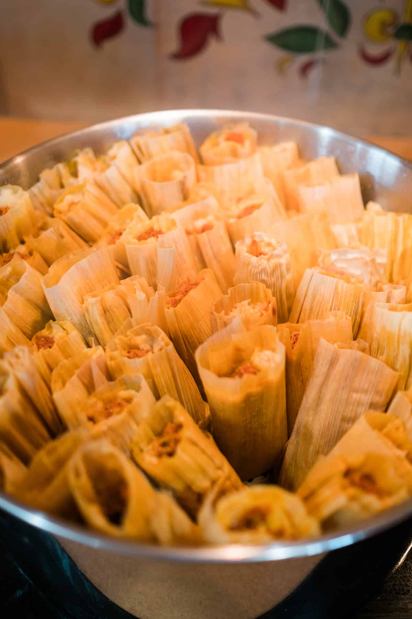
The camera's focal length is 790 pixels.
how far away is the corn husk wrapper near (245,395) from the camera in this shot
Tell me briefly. 20.5 inches from the camera.
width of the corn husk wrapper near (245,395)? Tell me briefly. Approximately 2.0 inches.
